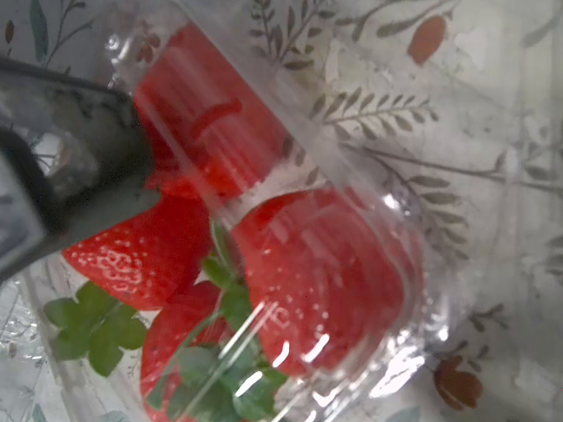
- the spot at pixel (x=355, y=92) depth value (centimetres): 11.0
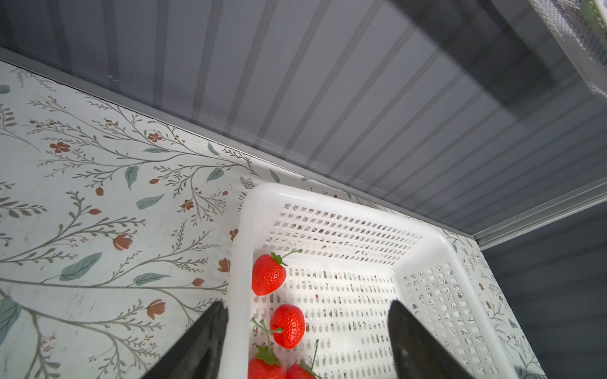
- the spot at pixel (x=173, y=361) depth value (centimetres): 6.5
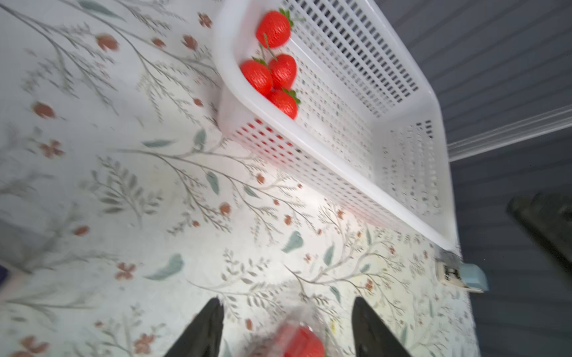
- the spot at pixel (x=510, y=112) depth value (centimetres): 58.1
